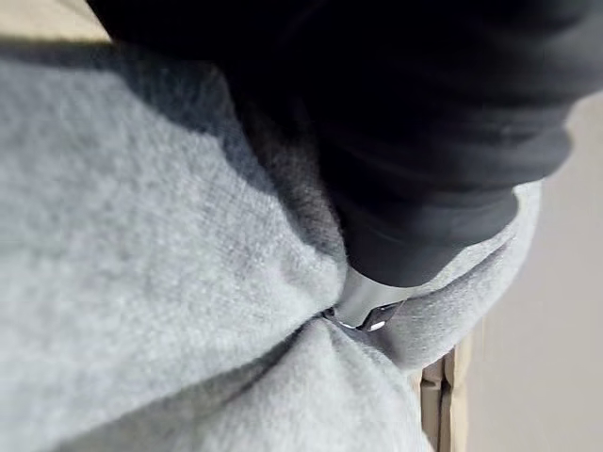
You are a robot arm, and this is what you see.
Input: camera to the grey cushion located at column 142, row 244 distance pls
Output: Roughly 5.2 centimetres.
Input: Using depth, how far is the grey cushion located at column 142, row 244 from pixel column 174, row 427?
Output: My estimate is 3.2 centimetres.
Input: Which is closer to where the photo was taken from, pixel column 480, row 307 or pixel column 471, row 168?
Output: Pixel column 471, row 168 is the nearer one.
